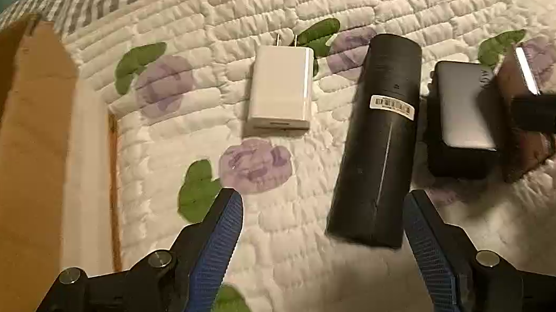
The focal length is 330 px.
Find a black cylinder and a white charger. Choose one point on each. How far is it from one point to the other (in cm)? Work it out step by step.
Black cylinder: pixel (379, 137), depth ≈ 18.3 cm
White charger: pixel (281, 89), depth ≈ 20.2 cm
Gap in the image plane ≈ 6.4 cm
Depth gap = 20.2 − 18.3 = 1.9 cm
Straight-line distance = √(gap in the image plane² + depth gap²) = √(6.4² + 1.9²) = 6.7 cm
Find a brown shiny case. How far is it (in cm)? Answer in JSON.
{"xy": [529, 146], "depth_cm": 14.2}
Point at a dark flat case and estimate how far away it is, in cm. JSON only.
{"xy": [461, 116], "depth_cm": 17.1}
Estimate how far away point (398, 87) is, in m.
0.20
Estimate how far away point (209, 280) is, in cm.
7.8
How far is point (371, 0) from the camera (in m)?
0.24
